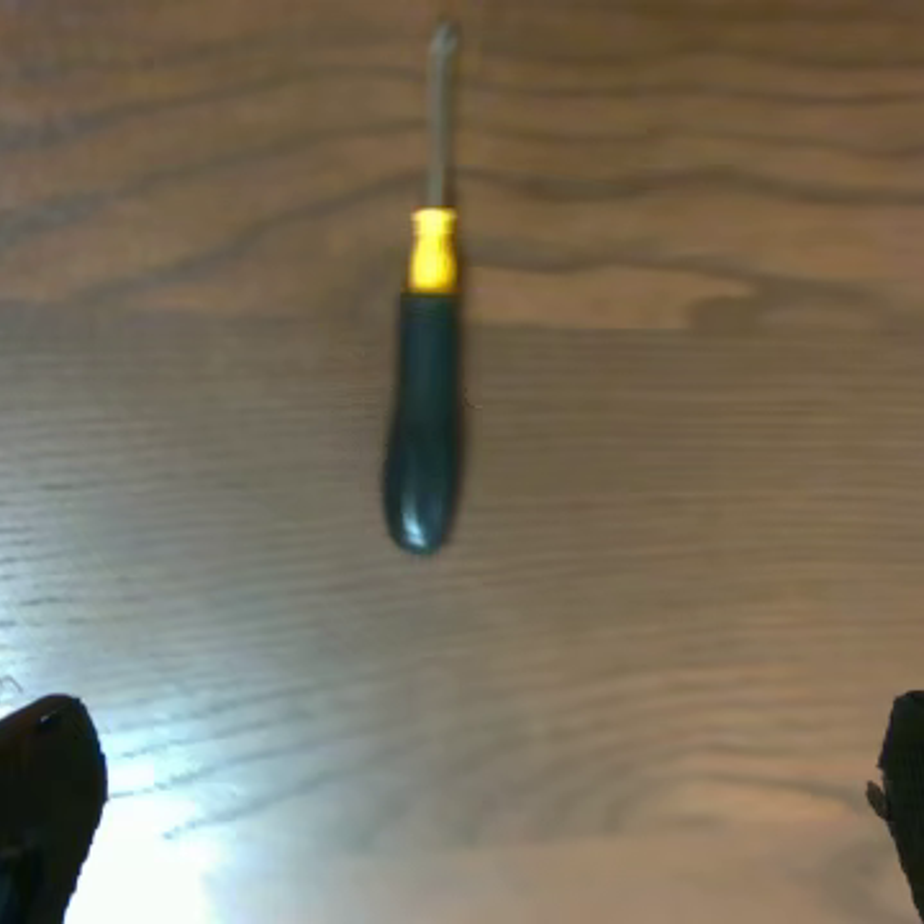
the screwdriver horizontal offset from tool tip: Left 1.6 cm.
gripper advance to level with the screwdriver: 14.8 cm.
